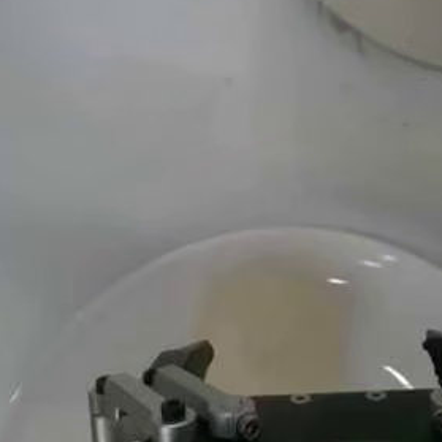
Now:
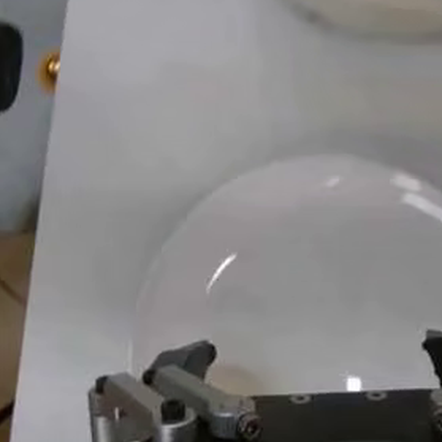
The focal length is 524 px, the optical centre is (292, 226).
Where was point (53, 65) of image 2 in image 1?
hidden
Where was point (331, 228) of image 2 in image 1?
[322, 330]
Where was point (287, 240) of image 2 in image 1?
[254, 337]
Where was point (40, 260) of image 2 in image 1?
out of view
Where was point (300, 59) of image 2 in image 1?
[312, 80]
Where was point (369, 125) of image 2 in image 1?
[397, 187]
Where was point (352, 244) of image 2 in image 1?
[348, 358]
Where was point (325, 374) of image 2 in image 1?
out of view
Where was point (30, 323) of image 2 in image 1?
out of view
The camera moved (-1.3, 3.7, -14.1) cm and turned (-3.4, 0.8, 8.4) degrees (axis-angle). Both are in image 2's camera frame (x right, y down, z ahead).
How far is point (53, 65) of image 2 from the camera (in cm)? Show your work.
In image 1: hidden, so can't triangulate
Depth by eye ≈ 95.5 cm
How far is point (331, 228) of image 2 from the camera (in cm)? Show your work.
In image 1: (322, 330)
Lens distortion: small
Corrected for the turn = (322, 330) rotated by (3.4, -0.8, -8.4) degrees = (327, 293)
Shift in y = 293 - 228 = 65 px
Pixels from centre = 293 - 226 = 67 px
Depth = (focal length × move down - pixels from centre × move ahead) / shift = (524 × 3.7 - 67 × (-14.1)) / 65 = (1938.8 - (-944.7)) / 65 = 2883.5 / 65 = 44.4 cm
